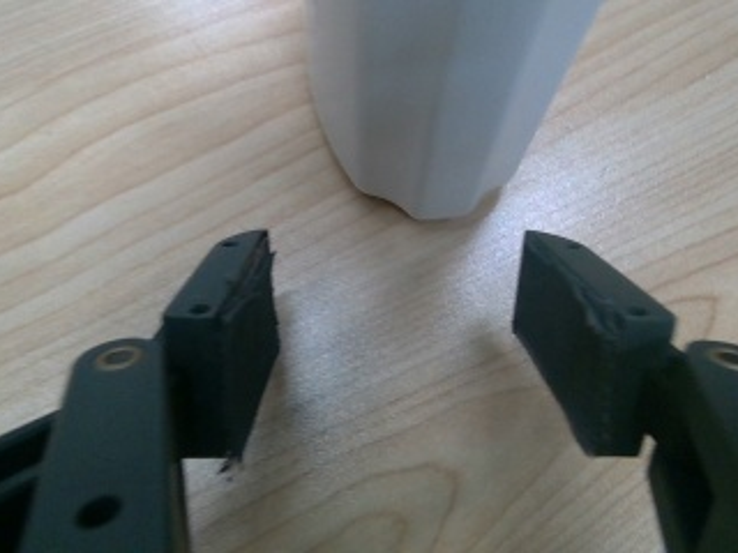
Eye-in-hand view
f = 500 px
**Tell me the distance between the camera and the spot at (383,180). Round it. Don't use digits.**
five inches

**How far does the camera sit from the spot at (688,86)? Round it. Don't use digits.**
six inches

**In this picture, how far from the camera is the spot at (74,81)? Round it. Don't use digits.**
six inches

